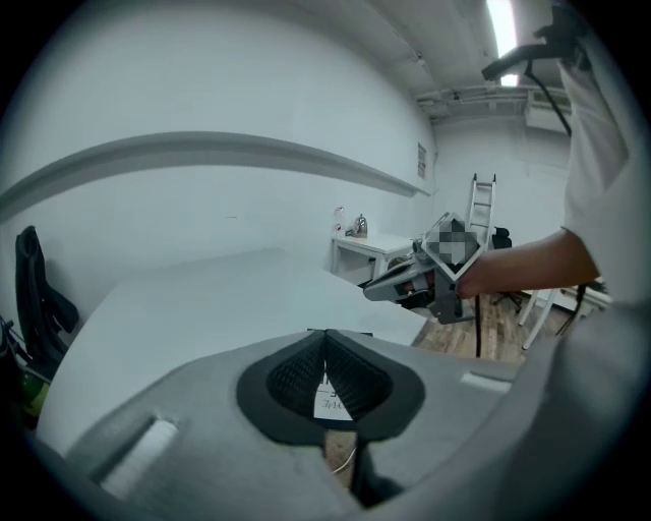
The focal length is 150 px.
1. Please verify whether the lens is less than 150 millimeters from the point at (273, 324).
No.
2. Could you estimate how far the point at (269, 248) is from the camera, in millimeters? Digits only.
1107
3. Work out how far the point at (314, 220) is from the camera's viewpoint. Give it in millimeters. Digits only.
1321
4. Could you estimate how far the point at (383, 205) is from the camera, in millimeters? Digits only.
1866
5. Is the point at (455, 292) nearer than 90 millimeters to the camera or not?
No.
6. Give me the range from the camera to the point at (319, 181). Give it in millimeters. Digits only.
1242
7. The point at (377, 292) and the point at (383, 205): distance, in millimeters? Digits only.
1922
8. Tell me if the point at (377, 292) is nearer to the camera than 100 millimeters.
No.
